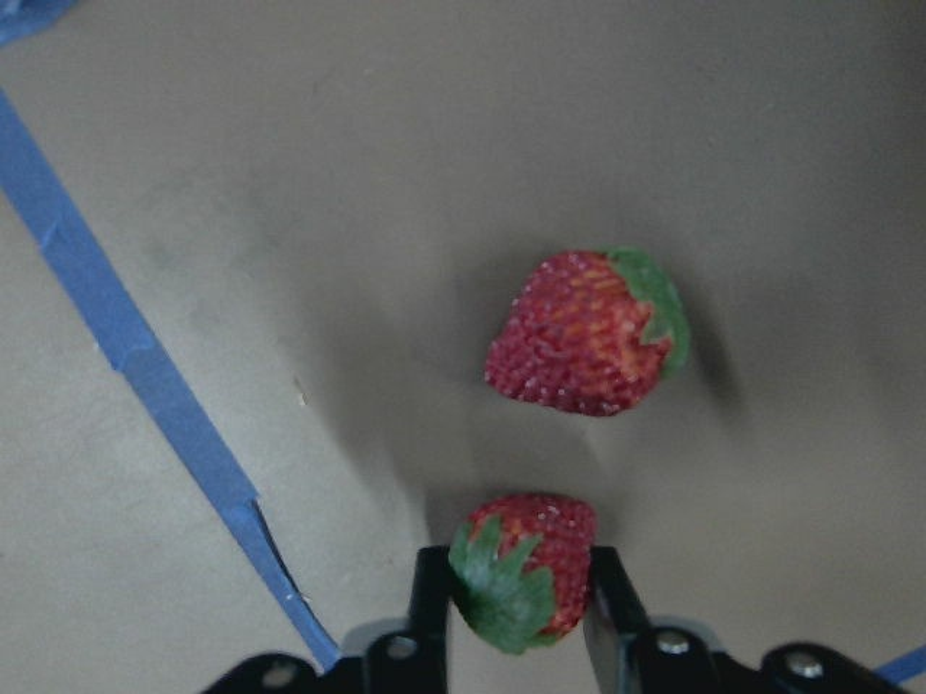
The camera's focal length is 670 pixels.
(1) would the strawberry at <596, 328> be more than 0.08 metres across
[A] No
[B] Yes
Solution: A
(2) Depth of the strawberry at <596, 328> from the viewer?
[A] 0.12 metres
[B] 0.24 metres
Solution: A
